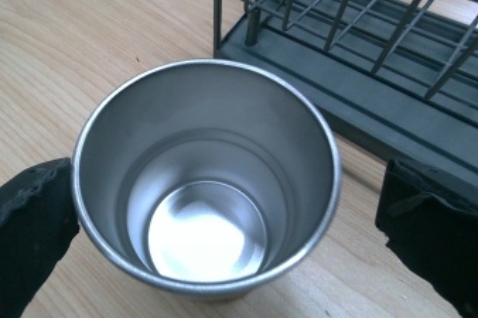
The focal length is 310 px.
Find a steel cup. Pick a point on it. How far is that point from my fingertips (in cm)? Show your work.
Where the fingertips would meet: at (224, 166), depth ≈ 11.2 cm
Steel cup: at (205, 175), depth ≈ 15.6 cm
Ahead = object depth - fingertip depth = 15.6 - 11.2 = 4.4 cm
Right of the fingertips ≈ -0.6 cm
Down from the fingertips ≈ 0.8 cm
Distance = √(ahead² + right² + down²) = √(4.4² + (-0.6)² + 0.8²) = 4.5 cm
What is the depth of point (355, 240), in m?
0.157
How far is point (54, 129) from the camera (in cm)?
20.3
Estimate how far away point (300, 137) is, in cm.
10.9
